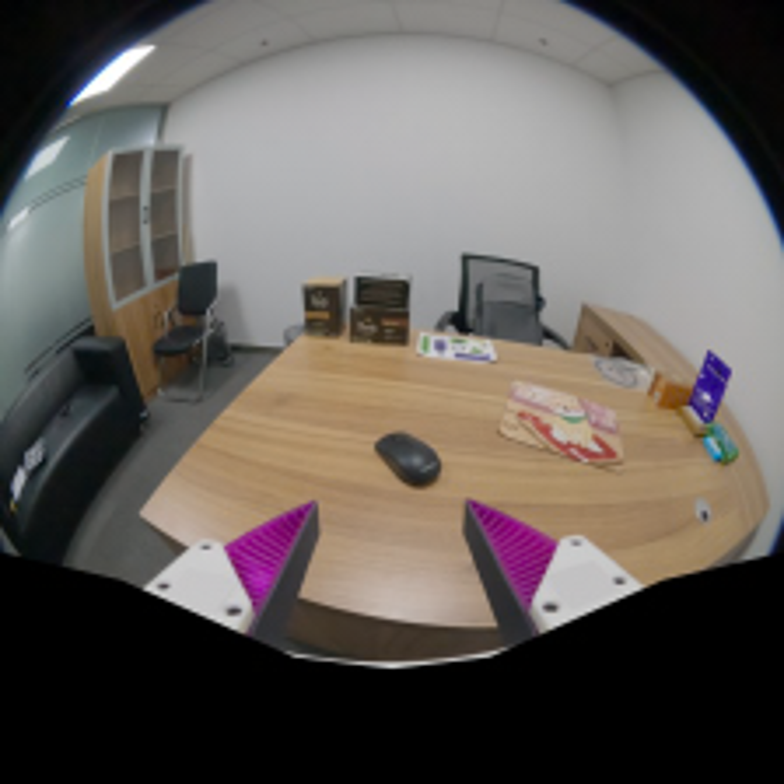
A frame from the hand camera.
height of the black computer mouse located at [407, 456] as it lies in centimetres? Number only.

3.0

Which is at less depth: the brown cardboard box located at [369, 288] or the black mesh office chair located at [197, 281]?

brown cardboard box

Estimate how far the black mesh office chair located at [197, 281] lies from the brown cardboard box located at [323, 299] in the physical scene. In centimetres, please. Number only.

161.3

